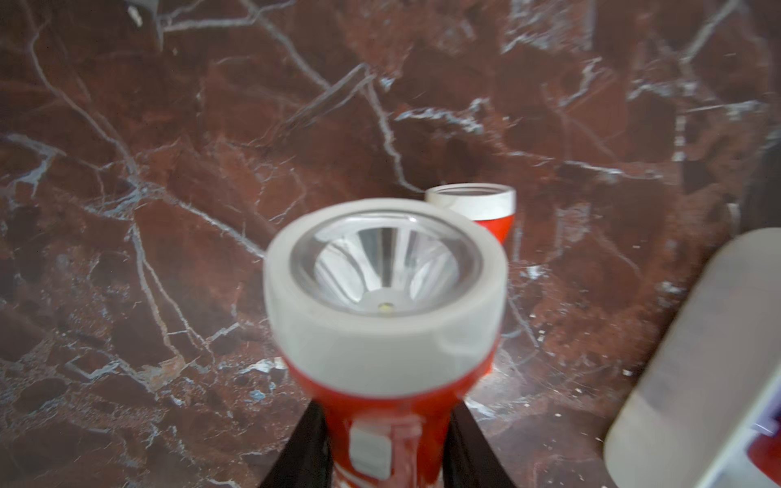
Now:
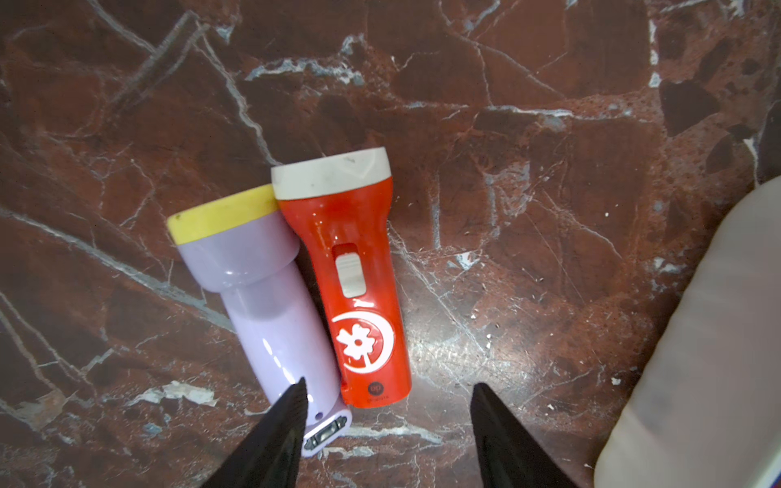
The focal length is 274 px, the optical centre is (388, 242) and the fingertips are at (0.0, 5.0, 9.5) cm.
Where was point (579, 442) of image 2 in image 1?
[595, 419]
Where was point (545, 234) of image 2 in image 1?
[592, 257]
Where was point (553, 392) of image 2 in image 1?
[581, 379]
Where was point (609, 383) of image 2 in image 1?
[622, 374]
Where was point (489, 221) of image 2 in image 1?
[555, 243]
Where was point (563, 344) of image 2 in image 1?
[594, 342]
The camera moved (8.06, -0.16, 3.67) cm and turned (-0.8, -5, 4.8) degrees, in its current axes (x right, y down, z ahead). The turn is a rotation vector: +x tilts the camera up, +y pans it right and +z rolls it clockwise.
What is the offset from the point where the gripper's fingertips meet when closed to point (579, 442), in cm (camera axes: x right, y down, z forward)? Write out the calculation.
Match in image 1: (595, 419)
Lens distortion: small
Corrected for the turn = (595, 419) rotated by (0.8, 5, -4.8) degrees = (649, 407)
Parallax in x = 649 - 579 = 70 px
Pixels from centre = 649 - 388 = 261 px
Depth = (focal length * move right - pixels from centre * move ahead) / parallax = (274 * 8.06 - 261 * 3.67) / 70 = (2208.44 - 957.87) / 70 = 1250.57 / 70 = 17.9 cm
Right of the camera: about 12.6 cm
Down from the camera: about 12.3 cm
From the fingertips = (right, down, depth) - fingertips = (12.6, 12.3, 17.9) - (0.0, 5.0, 9.5) = (12.6, 7.3, 8.4) cm
Between the fingers? no
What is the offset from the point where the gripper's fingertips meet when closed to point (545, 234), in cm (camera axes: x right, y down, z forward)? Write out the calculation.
Match in image 1: (592, 257)
Lens distortion: small
Corrected for the turn = (592, 257) rotated by (0.8, 5, -4.8) degrees = (632, 235)
Parallax in x = 632 - 545 = 87 px
Pixels from centre = 632 - 388 = 244 px
Depth = (focal length * move right - pixels from centre * move ahead) / parallax = (274 * 8.06 - 244 * 3.67) / 87 = (2208.44 - 895.48) / 87 = 1312.96 / 87 = 15.1 cm
Right of the camera = (x - centre x) * depth / focal length = (545 - 388) * 15.1 / 274 = 8.7 cm
Down from the camera = (y - centre y) * depth / focal length = (234 - 242) * 15.1 / 274 = -0.4 cm
From the fingertips = (right, down, depth) - fingertips = (8.7, -0.4, 15.1) - (0.0, 5.0, 9.5) = (8.7, -5.4, 5.6) cm
Between the fingers? no
